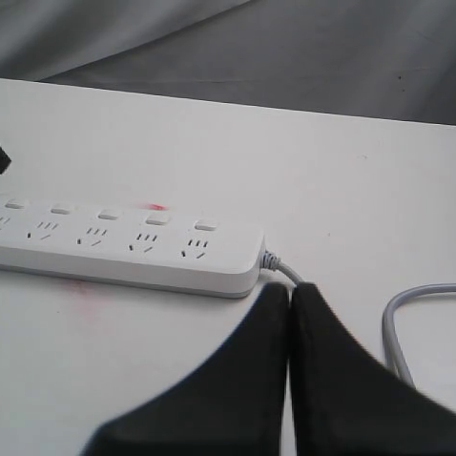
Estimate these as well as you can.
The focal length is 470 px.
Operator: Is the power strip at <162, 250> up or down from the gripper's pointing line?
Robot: down
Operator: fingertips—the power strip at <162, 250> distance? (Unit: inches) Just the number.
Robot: 10.8
